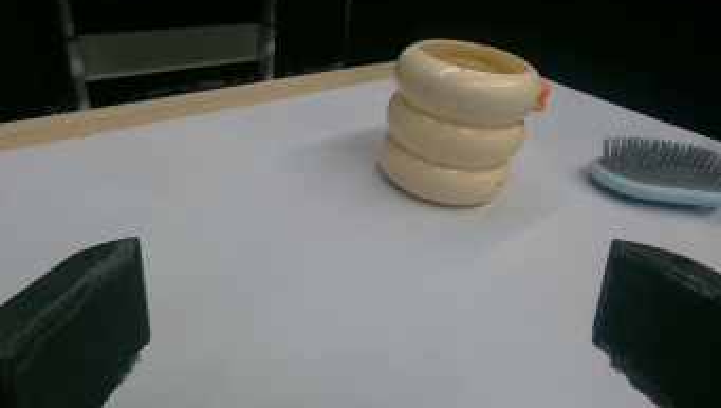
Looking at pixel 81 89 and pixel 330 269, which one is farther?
pixel 81 89

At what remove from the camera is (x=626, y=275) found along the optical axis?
3.33 inches

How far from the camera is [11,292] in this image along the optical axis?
21.5 cm

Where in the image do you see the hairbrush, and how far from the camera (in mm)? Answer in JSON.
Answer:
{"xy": [671, 170], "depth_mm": 412}

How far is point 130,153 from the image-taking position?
340 mm

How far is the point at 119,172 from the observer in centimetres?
31.7

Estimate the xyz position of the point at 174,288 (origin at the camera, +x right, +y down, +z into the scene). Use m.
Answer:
(-0.100, 0.045, 0.237)

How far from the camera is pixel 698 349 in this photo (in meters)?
0.073

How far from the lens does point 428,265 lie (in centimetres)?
28.8

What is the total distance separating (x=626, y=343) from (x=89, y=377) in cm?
9.1

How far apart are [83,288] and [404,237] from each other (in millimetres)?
253

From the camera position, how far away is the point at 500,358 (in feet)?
0.773

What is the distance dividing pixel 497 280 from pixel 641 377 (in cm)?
20.9

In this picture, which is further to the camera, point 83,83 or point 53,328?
point 83,83

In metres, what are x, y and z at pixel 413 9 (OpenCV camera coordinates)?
(0.161, -0.607, 1.476)

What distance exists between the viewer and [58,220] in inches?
10.43

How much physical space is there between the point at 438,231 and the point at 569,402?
0.134m

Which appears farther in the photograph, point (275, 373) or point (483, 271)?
point (483, 271)
